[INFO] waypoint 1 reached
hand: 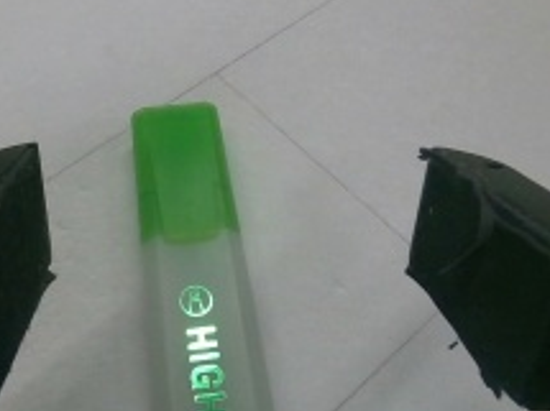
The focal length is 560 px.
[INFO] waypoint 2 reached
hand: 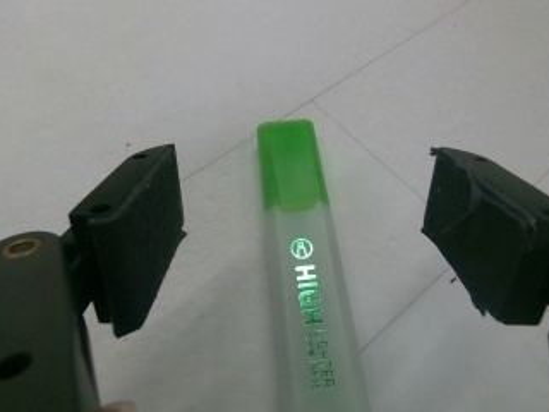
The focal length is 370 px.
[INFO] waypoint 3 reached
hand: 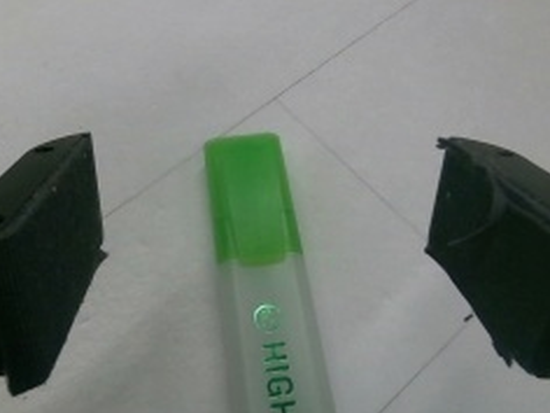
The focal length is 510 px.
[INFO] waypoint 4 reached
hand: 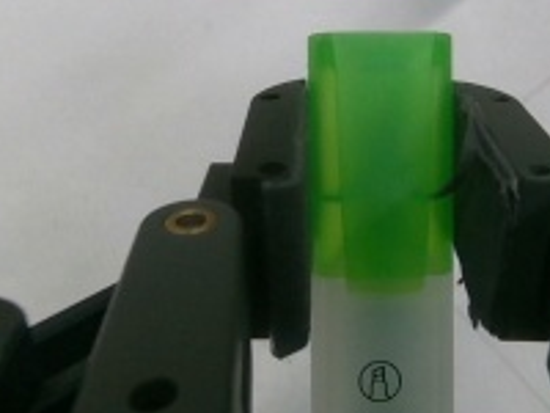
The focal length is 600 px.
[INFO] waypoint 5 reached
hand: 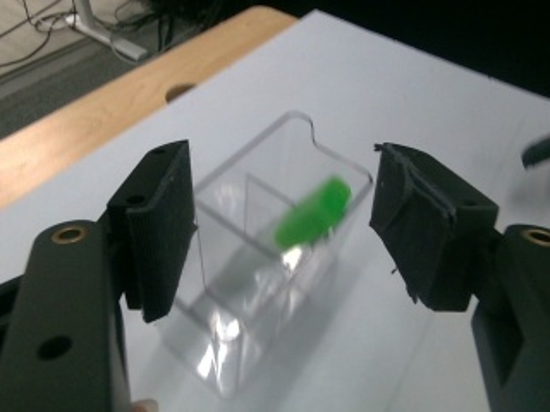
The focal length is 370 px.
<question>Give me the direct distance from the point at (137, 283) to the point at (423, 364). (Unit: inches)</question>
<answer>Looks like 8.2 in.</answer>
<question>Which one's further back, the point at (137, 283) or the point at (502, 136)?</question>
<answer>I'd go with the point at (502, 136).</answer>
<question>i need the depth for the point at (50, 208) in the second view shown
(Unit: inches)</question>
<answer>6.0 in, roughly.</answer>
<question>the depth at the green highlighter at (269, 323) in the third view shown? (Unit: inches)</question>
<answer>Maybe 5.2 in.</answer>
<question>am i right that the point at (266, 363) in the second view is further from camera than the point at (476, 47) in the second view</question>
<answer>Nope.</answer>
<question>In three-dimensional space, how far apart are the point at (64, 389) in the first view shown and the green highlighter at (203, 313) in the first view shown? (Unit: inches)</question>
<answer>About 1.5 in, straight-line.</answer>
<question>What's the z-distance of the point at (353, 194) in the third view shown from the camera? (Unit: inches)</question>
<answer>6.6 in, roughly.</answer>
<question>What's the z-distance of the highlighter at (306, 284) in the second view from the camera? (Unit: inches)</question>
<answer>4.8 in, roughly.</answer>
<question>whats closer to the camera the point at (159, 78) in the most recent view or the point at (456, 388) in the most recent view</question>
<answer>The point at (456, 388) in the most recent view is nearer.</answer>
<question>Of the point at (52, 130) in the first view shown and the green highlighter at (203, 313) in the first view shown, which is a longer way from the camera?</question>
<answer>I think the point at (52, 130) in the first view shown.</answer>
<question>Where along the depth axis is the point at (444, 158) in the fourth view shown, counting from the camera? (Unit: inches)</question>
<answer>It's about 4.0 in away.</answer>
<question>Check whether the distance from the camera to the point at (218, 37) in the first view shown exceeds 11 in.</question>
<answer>Nope.</answer>
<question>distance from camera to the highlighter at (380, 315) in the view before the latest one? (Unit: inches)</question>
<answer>Maybe 4.1 in.</answer>
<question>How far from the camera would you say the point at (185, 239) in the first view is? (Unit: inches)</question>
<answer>Around 5.1 in.</answer>
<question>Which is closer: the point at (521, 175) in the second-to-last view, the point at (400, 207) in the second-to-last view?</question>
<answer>The point at (521, 175) in the second-to-last view, I think.</answer>
